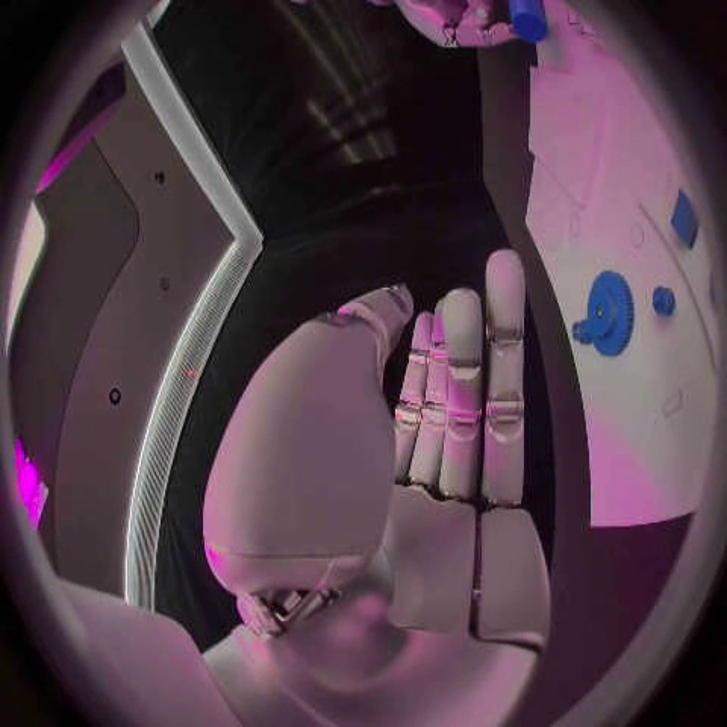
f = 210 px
does pixel (230, 215) sit further than 0.7m away from the lens
(yes/no) Answer: yes
From this vantage point, how far off is pixel (212, 253)? Answer: Estimated at 1.41m.
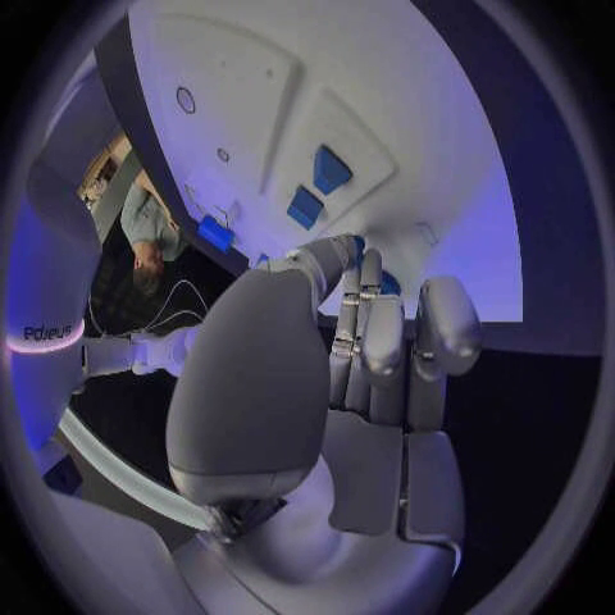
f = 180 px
does pixel (228, 131) sit further than 0.061m away from the lens
(yes/no) Answer: yes
From this vantage point, how far off is pixel (292, 191)? Answer: Estimated at 0.13m.
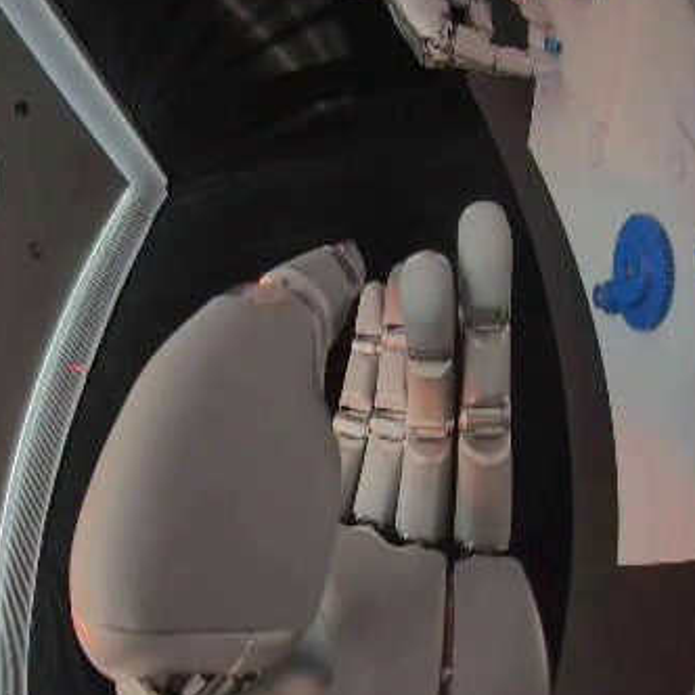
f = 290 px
does pixel (114, 128) sit further than 3m away from the lens
(yes/no) Answer: no
From this vantage point, how far off is pixel (76, 258)? Answer: Estimated at 1.16m.
